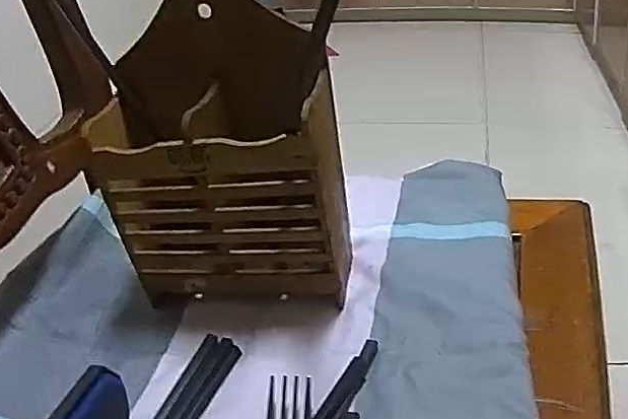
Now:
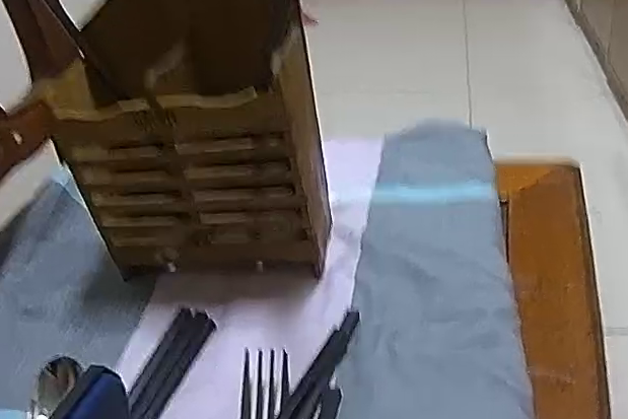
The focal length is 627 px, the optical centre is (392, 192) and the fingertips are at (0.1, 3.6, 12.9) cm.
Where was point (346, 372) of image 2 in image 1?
[365, 398]
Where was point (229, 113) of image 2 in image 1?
[259, 152]
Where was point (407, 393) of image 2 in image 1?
[423, 418]
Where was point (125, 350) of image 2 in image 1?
[153, 373]
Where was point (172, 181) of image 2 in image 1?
[203, 214]
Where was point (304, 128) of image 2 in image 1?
[329, 167]
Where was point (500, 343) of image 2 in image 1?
[511, 373]
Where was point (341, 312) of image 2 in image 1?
[360, 341]
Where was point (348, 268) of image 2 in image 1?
[368, 300]
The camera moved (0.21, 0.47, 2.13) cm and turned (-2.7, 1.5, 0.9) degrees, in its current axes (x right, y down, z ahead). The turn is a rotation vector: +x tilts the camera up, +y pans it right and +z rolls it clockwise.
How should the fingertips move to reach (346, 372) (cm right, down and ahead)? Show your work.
Same point in image 1: (365, 398)
Lens distortion: small
With the camera's turn undone = (365, 398) rotated by (2.7, -1.5, -0.9) degrees = (352, 367)
Parallax in x = 352 - 346 = 6 px, too small to triangulate
Depth by eye ~ 31.0 cm
Right of the camera ~ -2.3 cm
Down from the camera ~ 9.2 cm
From the fingertips = (right, down, depth) - fingertips = (-2.3, 9.2, 31.0) - (0.1, 3.6, 12.9) = (-2.4, 5.6, 18.1) cm
Between the fingers? no
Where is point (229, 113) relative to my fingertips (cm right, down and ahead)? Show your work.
Same point in image 1: (259, 152)
Lens distortion: too large to triangulate
Depth by eye ~ 30.8 cm
Right of the camera ~ -8.2 cm
Down from the camera ~ -4.0 cm
From the fingertips = (right, down, depth) - fingertips = (-8.2, -4.0, 30.8) - (0.1, 3.6, 12.9) = (-8.3, -7.6, 17.9) cm
Between the fingers? no
